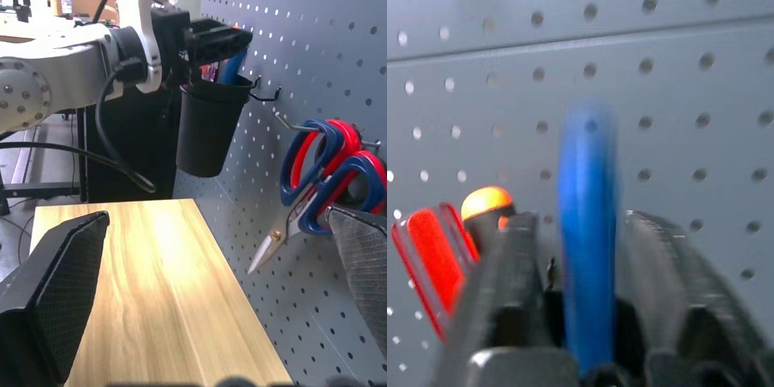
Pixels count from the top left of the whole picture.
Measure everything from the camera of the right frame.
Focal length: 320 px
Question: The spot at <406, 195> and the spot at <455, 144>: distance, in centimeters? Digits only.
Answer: 5.2

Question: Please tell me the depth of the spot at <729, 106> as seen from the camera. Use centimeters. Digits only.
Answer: 15.0

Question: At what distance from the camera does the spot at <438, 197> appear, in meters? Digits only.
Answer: 0.195

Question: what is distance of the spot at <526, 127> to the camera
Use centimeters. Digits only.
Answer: 17.2

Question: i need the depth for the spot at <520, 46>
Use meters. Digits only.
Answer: 0.159

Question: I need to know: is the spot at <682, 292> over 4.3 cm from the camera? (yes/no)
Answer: yes

